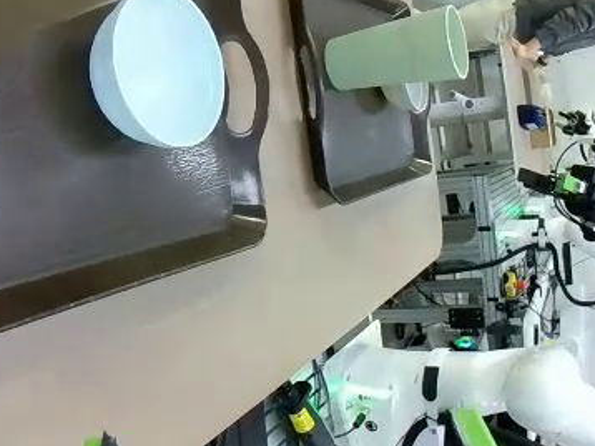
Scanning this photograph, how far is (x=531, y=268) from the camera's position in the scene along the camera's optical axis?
7.961 ft

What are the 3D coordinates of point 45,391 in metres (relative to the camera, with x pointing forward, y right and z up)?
(0.357, -0.164, -0.108)

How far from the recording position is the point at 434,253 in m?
1.040

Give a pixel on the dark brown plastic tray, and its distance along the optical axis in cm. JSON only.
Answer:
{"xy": [15, 238], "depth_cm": 34.4}

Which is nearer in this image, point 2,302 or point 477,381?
point 2,302

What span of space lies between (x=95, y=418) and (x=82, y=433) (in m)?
0.016

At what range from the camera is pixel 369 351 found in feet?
3.428

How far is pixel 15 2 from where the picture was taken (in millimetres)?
216

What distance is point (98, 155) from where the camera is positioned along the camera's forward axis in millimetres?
408

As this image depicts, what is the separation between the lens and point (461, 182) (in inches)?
97.42

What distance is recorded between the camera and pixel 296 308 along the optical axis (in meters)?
0.634

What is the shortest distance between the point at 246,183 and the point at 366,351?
1.941 ft

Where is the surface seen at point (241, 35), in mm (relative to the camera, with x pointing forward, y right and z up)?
(530, -52, 170)

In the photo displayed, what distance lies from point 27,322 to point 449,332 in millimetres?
2683

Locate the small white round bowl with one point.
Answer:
(414, 99)

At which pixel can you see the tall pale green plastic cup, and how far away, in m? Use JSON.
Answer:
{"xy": [398, 47], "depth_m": 0.658}

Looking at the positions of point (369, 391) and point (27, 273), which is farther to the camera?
point (369, 391)

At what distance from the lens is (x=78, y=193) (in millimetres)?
390

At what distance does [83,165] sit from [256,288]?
9.10 inches

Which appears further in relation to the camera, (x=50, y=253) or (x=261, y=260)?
(x=261, y=260)
